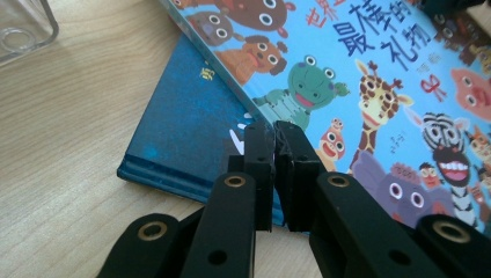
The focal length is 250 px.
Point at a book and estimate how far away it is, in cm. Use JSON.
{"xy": [188, 136], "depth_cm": 12.6}
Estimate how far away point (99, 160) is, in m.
0.127
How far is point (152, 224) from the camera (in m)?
0.060
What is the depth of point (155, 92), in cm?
12.9
